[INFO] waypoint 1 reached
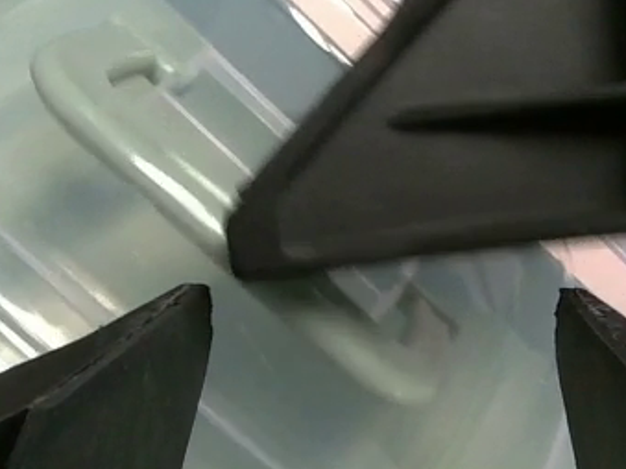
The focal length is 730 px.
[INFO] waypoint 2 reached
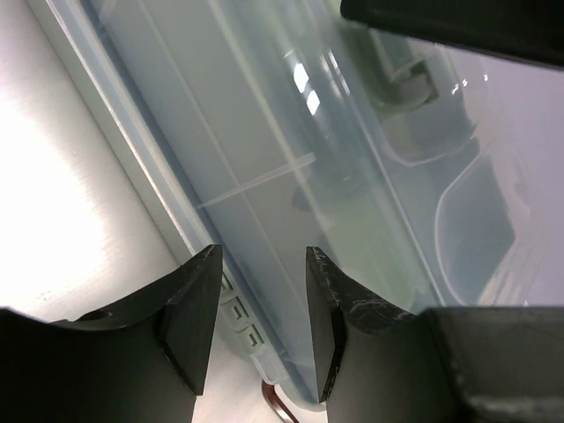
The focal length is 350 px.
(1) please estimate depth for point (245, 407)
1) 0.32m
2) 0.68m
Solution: 1) 0.32m
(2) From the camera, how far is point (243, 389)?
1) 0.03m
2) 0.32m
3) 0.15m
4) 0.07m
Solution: 2) 0.32m
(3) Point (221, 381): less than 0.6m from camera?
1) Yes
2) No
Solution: 1) Yes
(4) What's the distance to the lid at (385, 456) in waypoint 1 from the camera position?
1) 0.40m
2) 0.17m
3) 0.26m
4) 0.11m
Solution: 3) 0.26m
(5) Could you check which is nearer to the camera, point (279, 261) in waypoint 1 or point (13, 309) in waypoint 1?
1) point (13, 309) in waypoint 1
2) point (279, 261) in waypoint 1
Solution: 2) point (279, 261) in waypoint 1
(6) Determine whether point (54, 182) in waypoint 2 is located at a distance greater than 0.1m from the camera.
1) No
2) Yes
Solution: 2) Yes
